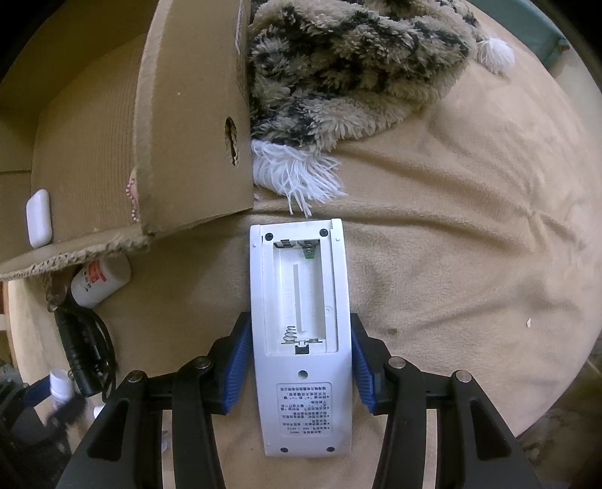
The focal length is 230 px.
The estimated depth of the shaggy throw at (x=338, y=71) from the camera is 10.3 cm.
The depth of point (x=231, y=417) is 10.7 cm.
The z-distance from the camera to point (x=465, y=280) is 11.1 cm.
The camera sees point (x=213, y=339) at a depth of 11.3 cm.
The direct distance between the shaggy throw at (x=338, y=71) and point (x=465, y=280) works out to 14.5 cm.
Measured point to point, point (x=244, y=318) and point (x=460, y=231) are 13.1 cm apart.
From the lens, point (x=123, y=261) is about 11.0 cm away.
